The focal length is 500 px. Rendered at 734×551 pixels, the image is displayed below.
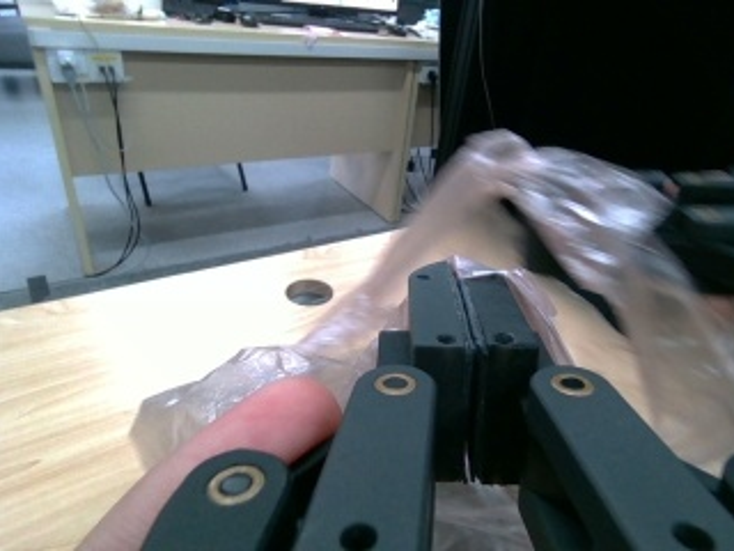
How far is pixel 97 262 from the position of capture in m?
1.686

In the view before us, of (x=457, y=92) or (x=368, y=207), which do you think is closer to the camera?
(x=457, y=92)

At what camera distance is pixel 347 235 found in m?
2.008

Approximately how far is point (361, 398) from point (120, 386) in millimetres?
390

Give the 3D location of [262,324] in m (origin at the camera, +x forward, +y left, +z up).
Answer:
(0.480, 0.097, -0.047)

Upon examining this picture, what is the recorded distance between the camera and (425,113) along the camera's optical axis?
2.024m

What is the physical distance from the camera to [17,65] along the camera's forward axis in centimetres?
309.9

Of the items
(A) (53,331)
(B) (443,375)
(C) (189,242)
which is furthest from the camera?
(C) (189,242)

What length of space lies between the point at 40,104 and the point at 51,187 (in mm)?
1265

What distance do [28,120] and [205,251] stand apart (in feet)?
5.620

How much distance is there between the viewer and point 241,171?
7.902ft

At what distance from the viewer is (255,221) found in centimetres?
206.5

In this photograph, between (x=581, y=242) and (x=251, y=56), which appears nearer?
(x=581, y=242)

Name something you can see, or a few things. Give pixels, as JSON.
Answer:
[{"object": "film", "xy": [613, 242]}]

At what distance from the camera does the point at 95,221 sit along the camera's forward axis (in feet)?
6.262

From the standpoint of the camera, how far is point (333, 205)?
2279mm

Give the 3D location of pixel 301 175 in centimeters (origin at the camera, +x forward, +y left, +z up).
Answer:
(252.8, 32.1, 49.9)

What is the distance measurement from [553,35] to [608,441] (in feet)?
4.255
